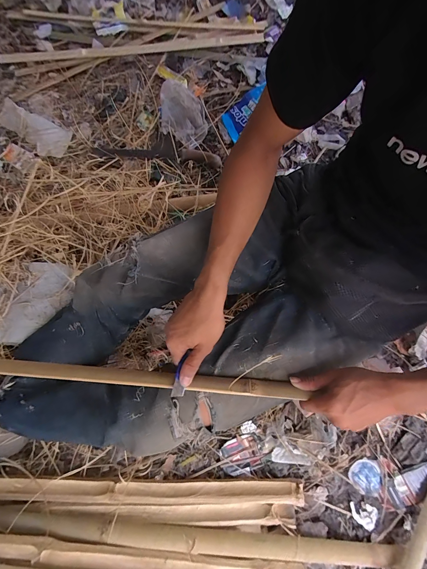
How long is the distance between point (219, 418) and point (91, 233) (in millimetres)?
552

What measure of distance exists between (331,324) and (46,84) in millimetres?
1159

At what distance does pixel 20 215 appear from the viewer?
661 mm

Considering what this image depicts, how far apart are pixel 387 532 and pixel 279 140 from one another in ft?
2.614

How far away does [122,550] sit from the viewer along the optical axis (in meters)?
0.516

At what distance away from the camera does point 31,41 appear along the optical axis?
927mm

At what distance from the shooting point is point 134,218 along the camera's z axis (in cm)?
70.0

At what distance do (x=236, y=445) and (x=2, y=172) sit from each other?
101.8cm

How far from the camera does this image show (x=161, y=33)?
91.4 centimetres

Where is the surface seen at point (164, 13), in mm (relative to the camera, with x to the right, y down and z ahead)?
(-178, -991, 959)

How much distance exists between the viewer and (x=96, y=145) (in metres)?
0.845

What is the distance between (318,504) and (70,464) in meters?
0.566

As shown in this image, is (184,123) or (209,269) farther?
(184,123)

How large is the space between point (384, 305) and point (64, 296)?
25.87 inches

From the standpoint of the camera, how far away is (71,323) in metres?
0.516

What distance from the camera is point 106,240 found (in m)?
0.672

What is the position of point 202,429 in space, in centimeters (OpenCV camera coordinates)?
(-1.6, 22.3, 40.9)

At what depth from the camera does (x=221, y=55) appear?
35.33 inches

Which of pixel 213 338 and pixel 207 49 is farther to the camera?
pixel 207 49

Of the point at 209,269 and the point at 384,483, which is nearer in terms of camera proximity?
the point at 209,269

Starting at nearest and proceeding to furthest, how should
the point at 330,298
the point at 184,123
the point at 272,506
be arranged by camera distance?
1. the point at 330,298
2. the point at 272,506
3. the point at 184,123

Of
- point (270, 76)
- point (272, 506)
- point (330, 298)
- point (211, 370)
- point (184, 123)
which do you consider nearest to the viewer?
point (270, 76)

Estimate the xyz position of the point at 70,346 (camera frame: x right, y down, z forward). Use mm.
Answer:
(-286, 125, 531)
